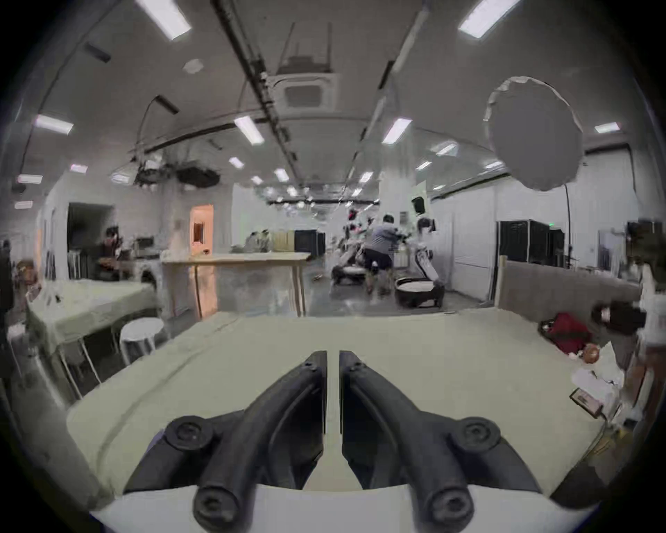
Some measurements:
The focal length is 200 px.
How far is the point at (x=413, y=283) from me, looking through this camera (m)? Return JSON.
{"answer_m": 2.61}
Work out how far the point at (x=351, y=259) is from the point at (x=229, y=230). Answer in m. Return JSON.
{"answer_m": 4.71}
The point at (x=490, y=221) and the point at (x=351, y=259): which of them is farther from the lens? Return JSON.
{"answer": "point at (x=351, y=259)"}
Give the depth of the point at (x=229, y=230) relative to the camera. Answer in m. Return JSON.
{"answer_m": 6.22}
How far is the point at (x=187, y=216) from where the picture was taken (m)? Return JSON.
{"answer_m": 6.14}
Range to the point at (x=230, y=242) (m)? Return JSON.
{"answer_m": 6.27}
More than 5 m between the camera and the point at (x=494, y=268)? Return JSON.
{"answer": false}
